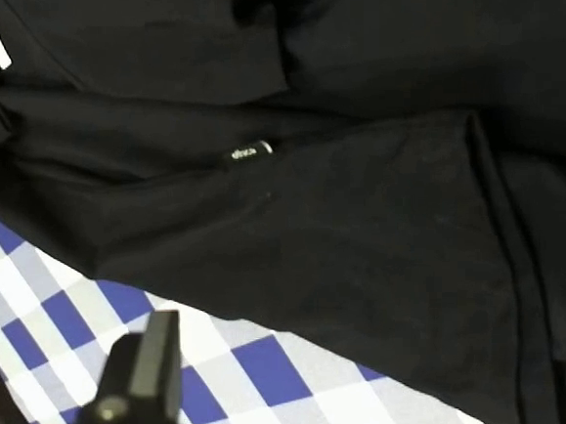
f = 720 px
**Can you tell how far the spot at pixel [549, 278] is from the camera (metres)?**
Estimated at 0.284 m.

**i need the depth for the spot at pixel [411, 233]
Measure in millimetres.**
307 mm, roughly.

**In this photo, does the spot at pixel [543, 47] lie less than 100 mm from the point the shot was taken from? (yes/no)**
no

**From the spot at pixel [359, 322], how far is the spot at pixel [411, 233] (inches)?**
Estimated: 2.6 in.

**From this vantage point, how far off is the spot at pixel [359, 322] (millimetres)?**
Its depth is about 353 mm.

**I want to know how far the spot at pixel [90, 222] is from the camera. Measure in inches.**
17.0 in from the camera.

